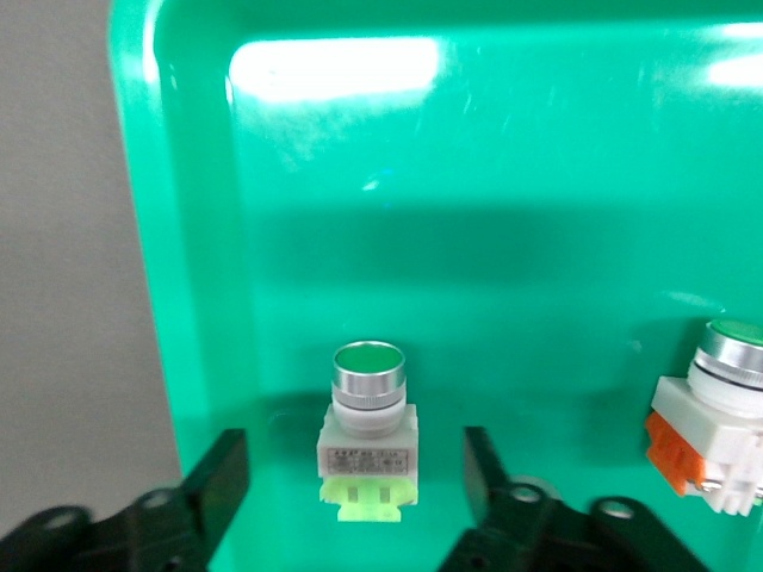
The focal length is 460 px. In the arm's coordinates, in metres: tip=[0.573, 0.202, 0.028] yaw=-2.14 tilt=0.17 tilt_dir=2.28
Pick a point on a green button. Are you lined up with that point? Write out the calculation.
Green button: pixel (367, 443)
Spot straight below the gripper: (357, 460)
Error right in the picture ≈ 0.004 m
Error up in the picture ≈ 0.006 m
Picture right, in the arm's axes = (cos(yaw), sin(yaw)) = (cos(-2.14), sin(-2.14)) = (-0.539, -0.842)
Picture up, in the arm's axes = (-sin(yaw), cos(yaw)) = (0.842, -0.539)
Move = error right · picture right + error up · picture up = 0.004 · (-0.539, -0.842) + 0.006 · (0.842, -0.539) = (0.003, -0.007) m
New position = tip + move = (0.573, 0.202) + (0.003, -0.007) = (0.576, 0.195) m
Distance to move = √(0.003² + (-0.007)²) = 0.008 m
Lined up (within 0.02 m)? 0.008 < 0.02, so yes
